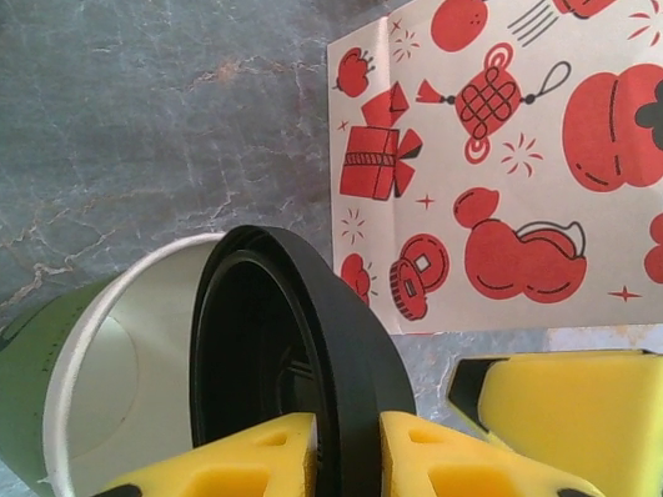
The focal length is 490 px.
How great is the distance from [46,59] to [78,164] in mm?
45

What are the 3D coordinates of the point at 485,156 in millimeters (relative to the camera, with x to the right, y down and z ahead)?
(82, -49, 260)

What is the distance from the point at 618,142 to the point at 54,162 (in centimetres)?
24.4

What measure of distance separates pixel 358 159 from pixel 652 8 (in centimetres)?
17.4

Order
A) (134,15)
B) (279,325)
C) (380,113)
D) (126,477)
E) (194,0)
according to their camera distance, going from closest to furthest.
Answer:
1. (126,477)
2. (279,325)
3. (134,15)
4. (194,0)
5. (380,113)

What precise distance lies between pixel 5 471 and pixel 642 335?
2.402 ft

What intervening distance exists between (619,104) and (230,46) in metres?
0.208

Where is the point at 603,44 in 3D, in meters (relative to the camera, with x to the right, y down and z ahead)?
(0.124, -0.093, 0.221)

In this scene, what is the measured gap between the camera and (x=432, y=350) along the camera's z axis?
430 millimetres

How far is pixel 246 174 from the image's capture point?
287mm

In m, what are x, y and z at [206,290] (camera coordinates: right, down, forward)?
(-0.035, 0.012, 0.138)

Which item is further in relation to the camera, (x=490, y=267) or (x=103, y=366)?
(x=490, y=267)

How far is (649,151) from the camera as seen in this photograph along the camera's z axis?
0.207 meters

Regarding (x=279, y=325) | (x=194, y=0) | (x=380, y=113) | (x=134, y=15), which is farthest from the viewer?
(x=380, y=113)

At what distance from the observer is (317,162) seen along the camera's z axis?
33.7 cm

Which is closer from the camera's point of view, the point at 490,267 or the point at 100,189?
the point at 100,189

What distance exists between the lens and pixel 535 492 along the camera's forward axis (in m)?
0.061

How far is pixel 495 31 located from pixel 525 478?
256 millimetres

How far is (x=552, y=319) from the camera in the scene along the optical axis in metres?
0.236

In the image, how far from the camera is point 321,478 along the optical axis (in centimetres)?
8.2

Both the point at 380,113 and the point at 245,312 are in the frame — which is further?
the point at 380,113

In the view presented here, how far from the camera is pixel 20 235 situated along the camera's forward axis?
0.633ft

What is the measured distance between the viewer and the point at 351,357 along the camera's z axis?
0.087 metres
